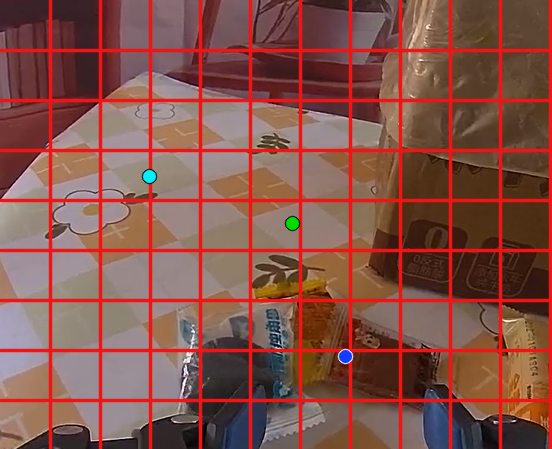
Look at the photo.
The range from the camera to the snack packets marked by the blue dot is 26 cm.
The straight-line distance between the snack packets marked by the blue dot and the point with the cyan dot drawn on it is 22 cm.
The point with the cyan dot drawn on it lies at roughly 41 cm from the camera.
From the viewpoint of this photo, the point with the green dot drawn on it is 37 cm away.
